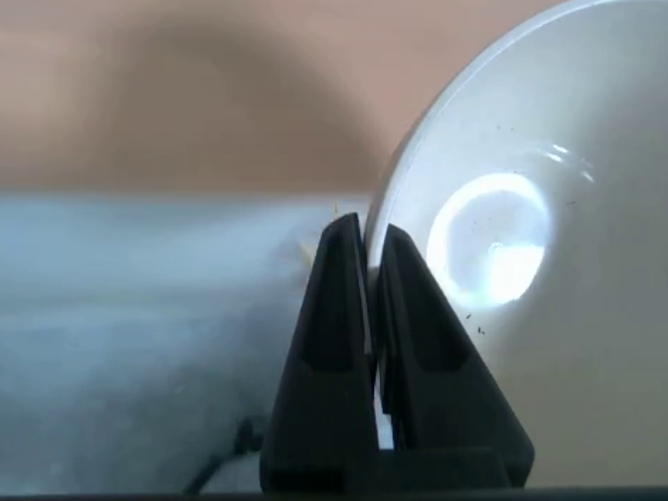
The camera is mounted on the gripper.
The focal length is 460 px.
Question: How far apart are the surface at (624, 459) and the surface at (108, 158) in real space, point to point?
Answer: ~211 mm

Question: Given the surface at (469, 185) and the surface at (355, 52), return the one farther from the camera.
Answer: The surface at (355, 52)

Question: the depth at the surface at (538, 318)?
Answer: ~172 mm

